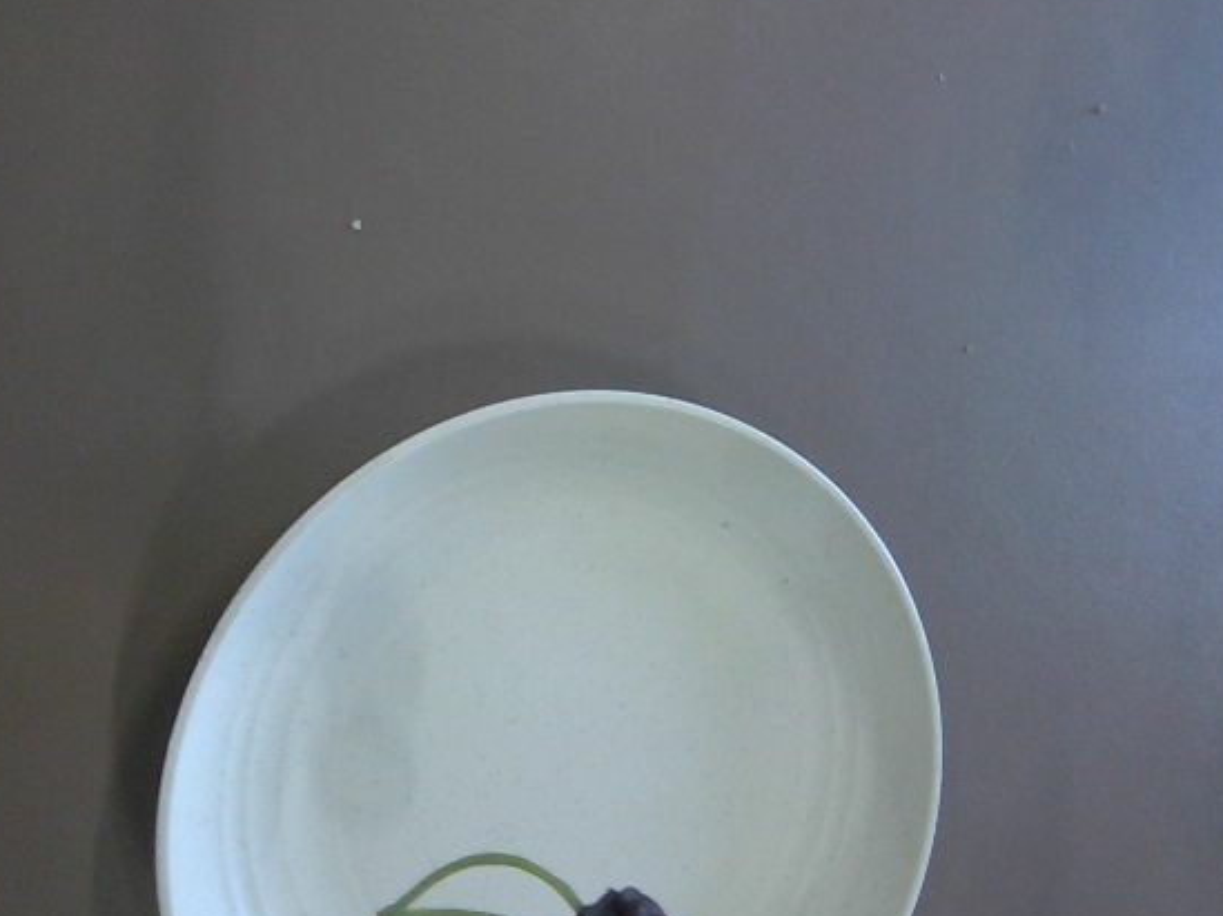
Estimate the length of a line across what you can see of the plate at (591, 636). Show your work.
Physical size ≈ 20.8 cm
Edge pixels: (192, 678), (934, 678)
Size in pixels = 934 − 192 = 742 px
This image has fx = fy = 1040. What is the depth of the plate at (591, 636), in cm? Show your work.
Distance from the camera = focal length × physical size / size in pixels = 1040 × 20.8 / 742 = 29.2 cm
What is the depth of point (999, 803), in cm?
33.7
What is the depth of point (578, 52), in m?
0.288
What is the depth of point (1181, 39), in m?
0.358
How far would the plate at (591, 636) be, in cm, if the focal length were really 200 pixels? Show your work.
Distance from the camera = focal length × physical size / size in pixels = 200 × 20.8 / 742 = 5.6 cm
